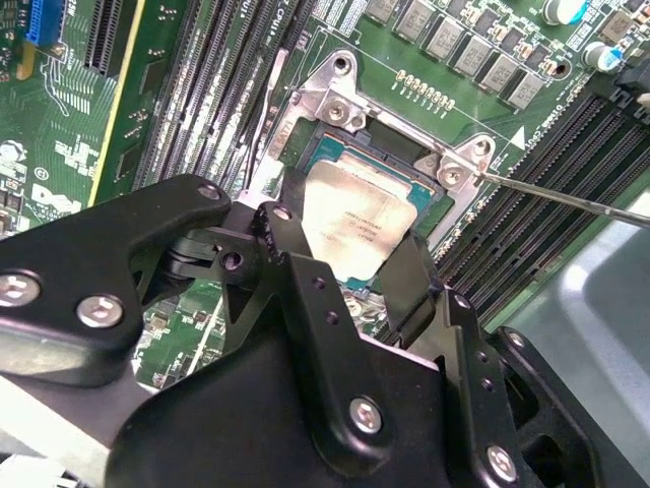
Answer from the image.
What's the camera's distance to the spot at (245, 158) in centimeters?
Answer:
14.6
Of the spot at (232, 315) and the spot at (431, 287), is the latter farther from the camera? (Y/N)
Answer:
Y
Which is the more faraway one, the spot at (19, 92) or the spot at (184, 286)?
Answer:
spot at (19, 92)
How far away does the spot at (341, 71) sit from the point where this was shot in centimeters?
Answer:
13.1
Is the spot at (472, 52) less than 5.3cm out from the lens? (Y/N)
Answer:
N
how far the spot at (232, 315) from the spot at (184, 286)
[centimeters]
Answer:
1.5
